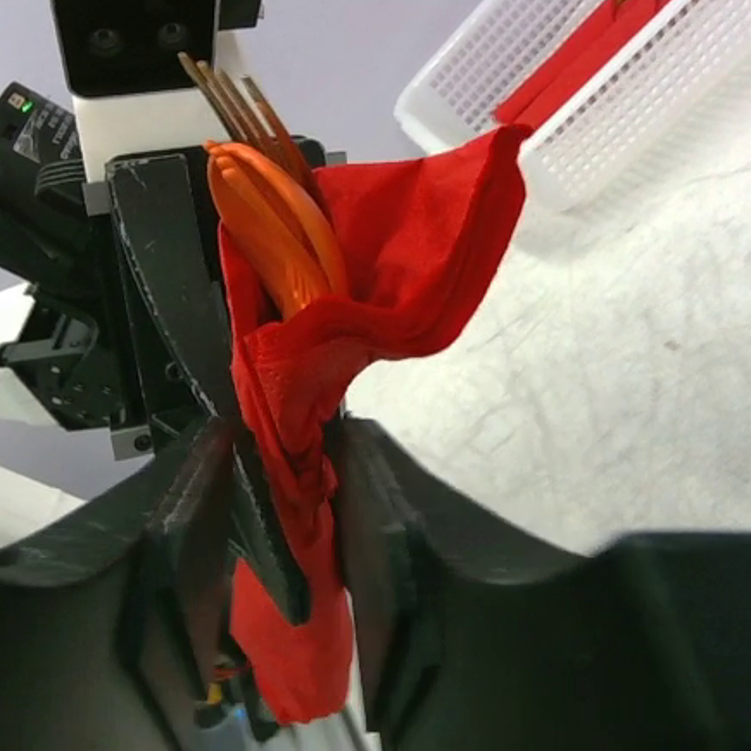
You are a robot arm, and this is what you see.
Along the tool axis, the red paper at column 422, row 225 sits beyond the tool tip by 0.6 cm.
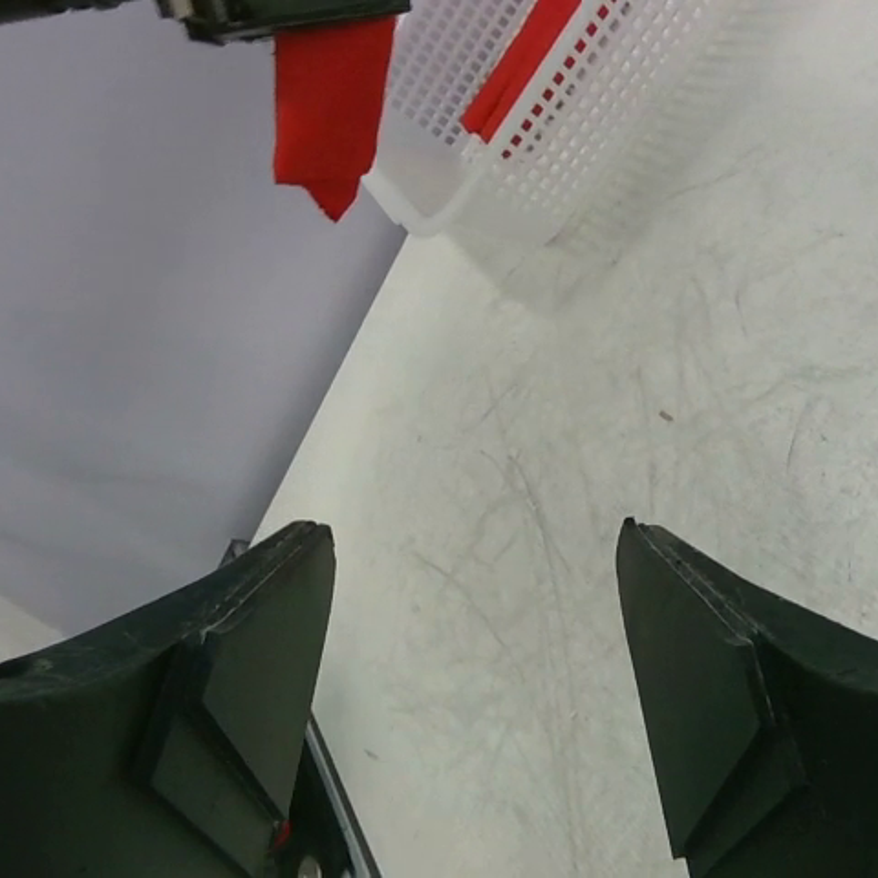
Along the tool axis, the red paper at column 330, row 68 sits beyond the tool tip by 25.0 cm.
